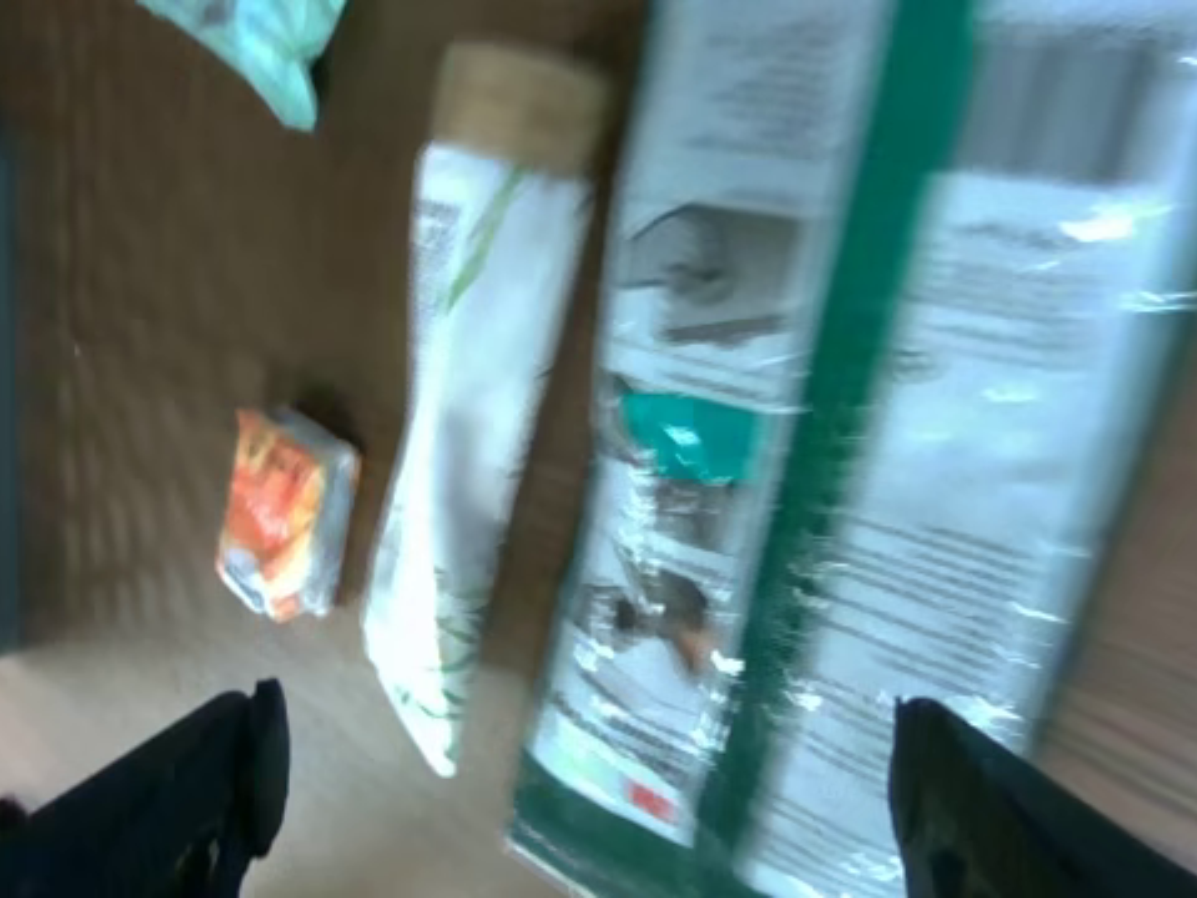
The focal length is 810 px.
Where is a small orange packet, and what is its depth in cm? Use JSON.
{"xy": [293, 475], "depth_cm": 29.4}
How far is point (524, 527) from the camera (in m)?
0.272
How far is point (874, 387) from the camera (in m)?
0.192
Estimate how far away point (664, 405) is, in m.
0.215
